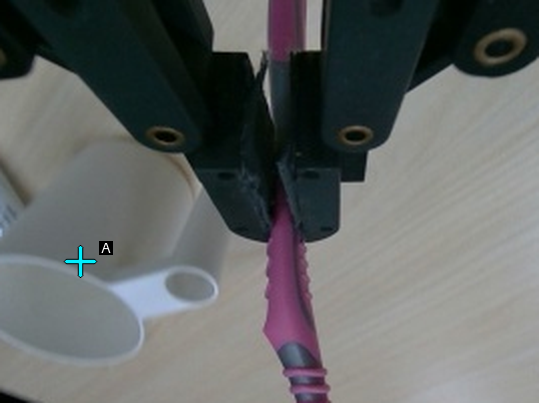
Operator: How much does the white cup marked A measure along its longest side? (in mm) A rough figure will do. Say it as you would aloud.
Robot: one hundred sixteen millimetres
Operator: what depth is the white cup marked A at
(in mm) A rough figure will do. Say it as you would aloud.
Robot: one hundred seventy-two millimetres
